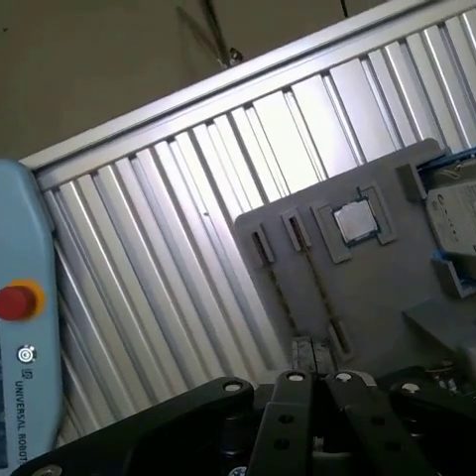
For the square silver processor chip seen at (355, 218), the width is 0.034 metres.
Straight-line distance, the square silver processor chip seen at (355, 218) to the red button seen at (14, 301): 0.302 metres.
